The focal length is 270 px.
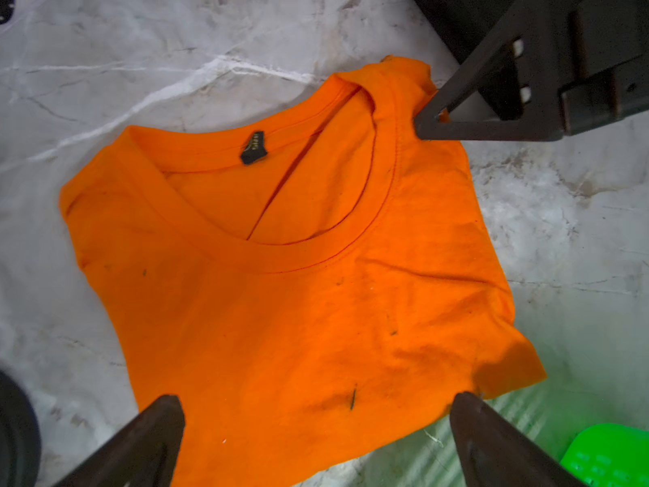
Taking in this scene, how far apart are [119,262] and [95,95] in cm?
11.3

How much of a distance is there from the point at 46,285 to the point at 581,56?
29.9 centimetres

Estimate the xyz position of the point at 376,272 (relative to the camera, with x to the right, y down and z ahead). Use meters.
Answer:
(0.033, 0.018, 0.176)

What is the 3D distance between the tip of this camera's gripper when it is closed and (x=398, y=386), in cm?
9.2

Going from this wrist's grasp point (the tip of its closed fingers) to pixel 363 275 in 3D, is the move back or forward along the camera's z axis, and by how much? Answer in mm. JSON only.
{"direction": "forward", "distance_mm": 82}

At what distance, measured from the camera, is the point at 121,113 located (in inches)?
7.27

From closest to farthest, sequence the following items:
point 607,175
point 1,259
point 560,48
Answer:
point 560,48 < point 1,259 < point 607,175

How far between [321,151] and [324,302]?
92mm

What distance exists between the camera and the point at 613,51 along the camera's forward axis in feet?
0.349

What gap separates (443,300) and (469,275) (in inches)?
0.93

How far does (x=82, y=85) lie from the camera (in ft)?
0.604

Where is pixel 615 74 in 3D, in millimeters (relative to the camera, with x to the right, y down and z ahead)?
(111, -60, 108)

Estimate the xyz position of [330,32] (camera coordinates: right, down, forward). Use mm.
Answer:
(5, -150, 211)

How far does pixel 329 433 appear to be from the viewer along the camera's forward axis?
161 mm

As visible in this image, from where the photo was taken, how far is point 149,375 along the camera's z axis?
0.511 feet

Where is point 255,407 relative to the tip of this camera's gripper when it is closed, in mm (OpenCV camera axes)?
(-40, 38, 64)

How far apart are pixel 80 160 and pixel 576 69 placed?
0.274 m

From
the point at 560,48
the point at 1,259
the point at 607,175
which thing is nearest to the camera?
the point at 560,48

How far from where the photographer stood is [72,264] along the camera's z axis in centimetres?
16.9

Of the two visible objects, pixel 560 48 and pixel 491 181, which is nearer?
pixel 560 48

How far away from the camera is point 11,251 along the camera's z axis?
16.6 centimetres

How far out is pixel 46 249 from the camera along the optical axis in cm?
16.9

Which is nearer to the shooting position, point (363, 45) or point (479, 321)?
point (479, 321)

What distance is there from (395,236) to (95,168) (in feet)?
0.617

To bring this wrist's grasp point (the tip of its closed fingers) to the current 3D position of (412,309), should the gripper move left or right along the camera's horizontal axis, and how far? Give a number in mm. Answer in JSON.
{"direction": "right", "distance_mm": 58}

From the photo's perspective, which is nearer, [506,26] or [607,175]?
[506,26]

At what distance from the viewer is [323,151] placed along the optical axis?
0.598 feet
